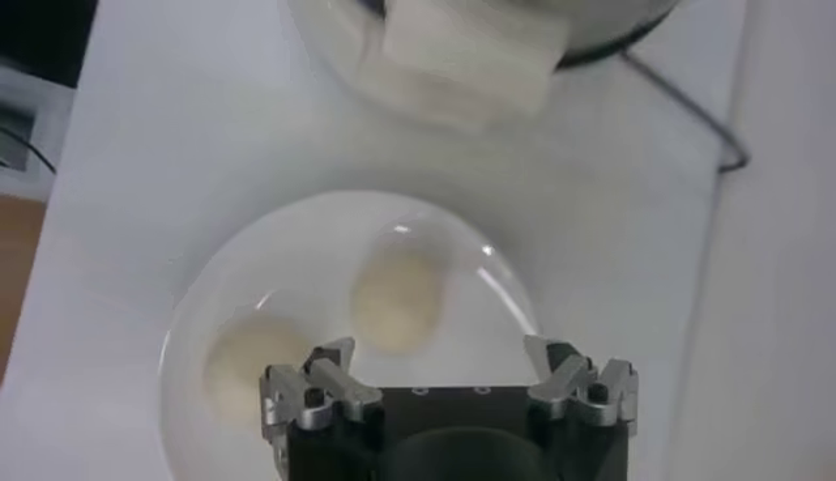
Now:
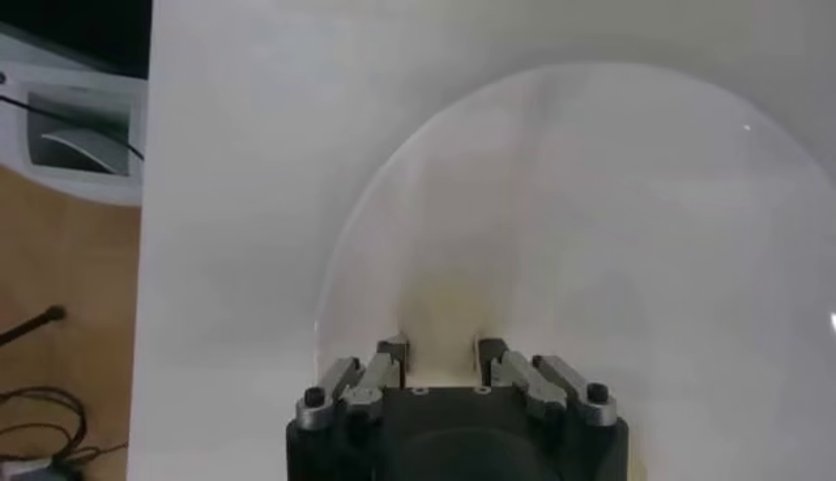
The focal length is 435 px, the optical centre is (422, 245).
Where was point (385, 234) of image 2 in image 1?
[228, 285]
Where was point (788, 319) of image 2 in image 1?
[501, 371]
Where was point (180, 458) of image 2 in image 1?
[35, 437]
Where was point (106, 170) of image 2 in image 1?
[3, 164]
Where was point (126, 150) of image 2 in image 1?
[26, 149]
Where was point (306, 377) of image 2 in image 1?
[153, 381]
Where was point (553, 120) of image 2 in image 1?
[356, 224]
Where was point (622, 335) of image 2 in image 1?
[390, 372]
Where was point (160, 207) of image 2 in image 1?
[55, 242]
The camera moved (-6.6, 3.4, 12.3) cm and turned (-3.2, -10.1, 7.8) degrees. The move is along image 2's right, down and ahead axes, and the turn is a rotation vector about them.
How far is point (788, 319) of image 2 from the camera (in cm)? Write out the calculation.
Match in image 1: (501, 371)
Lens distortion: small
Corrected for the turn = (501, 371) rotated by (3.2, 10.1, -7.8) degrees = (598, 333)
Shift in x = 598 - 788 = -190 px
Pixels from centre = 598 - 422 = 176 px
Depth = (focal length · move right - pixels from centre · move ahead) / shift = (435 · (-6.6) - 176 · 12.3) / (-190) = (-2871 - 2164.8) / (-190) = -5035.8 / (-190) = 26.5 cm
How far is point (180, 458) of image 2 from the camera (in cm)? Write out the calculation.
Match in image 1: (35, 437)
Lens distortion: small
Corrected for the turn = (35, 437) rotated by (3.2, 10.1, -7.8) degrees = (184, 427)
Shift in y = 427 - 458 = -31 px
Pixels from centre = 427 - 245 = 182 px
Depth = (focal length · move down - pixels from centre · move ahead) / shift = (435 · 3.4 - 182 · 12.3) / (-31) = (1479 - 2238.6) / (-31) = -759.6 / (-31) = 24.5 cm
